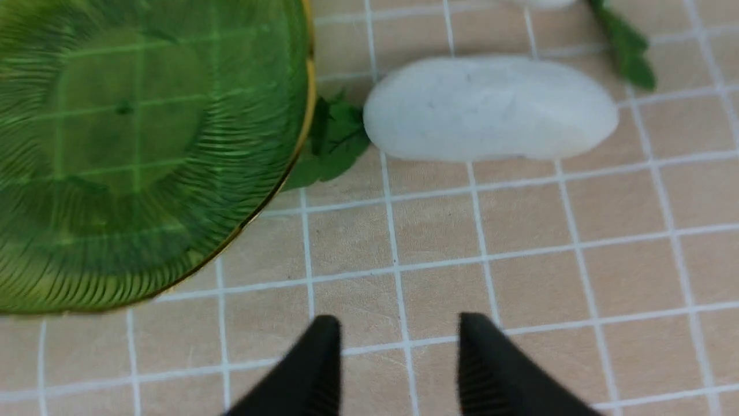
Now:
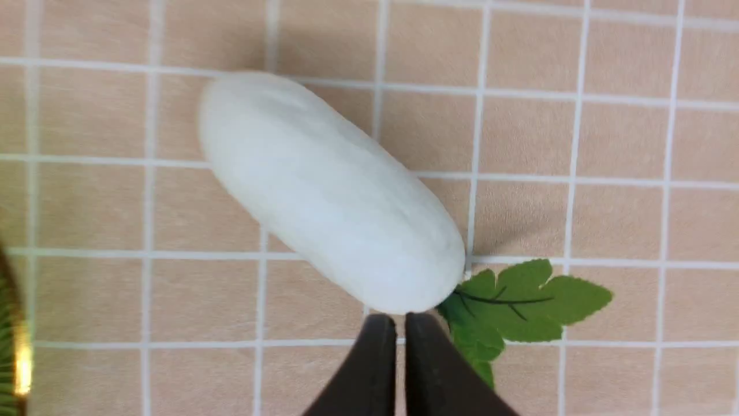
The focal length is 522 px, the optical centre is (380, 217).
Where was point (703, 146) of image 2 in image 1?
out of view
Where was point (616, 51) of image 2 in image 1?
out of view
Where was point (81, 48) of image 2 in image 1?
out of view
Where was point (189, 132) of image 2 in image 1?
out of view
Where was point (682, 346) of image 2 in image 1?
out of view
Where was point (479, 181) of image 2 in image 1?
out of view
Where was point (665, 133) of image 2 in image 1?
out of view
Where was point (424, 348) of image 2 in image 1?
on the gripper
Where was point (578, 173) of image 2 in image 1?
out of view
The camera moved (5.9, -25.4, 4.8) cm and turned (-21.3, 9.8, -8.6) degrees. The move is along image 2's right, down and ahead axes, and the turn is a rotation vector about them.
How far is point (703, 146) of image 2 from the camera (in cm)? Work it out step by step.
Same point in image 1: out of view, so can't triangulate
Depth ~ 26.3 cm
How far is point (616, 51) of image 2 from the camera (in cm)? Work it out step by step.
Same point in image 1: out of view, so can't triangulate
Depth ~ 25.3 cm
